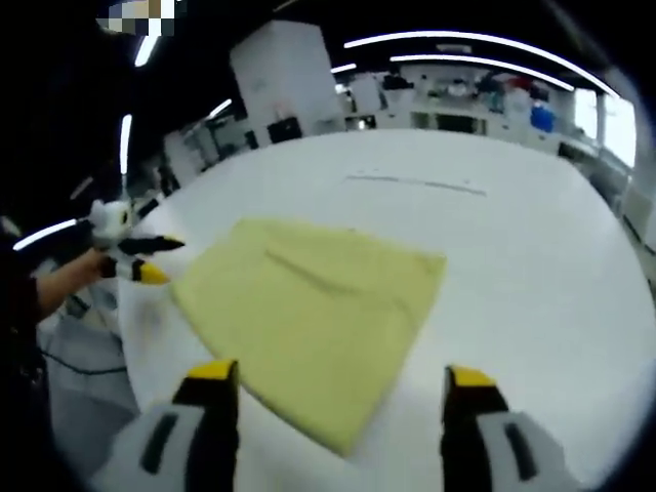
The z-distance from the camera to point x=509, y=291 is 6 inches.
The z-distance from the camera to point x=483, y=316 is 6 inches.
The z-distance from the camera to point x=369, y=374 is 6 inches.
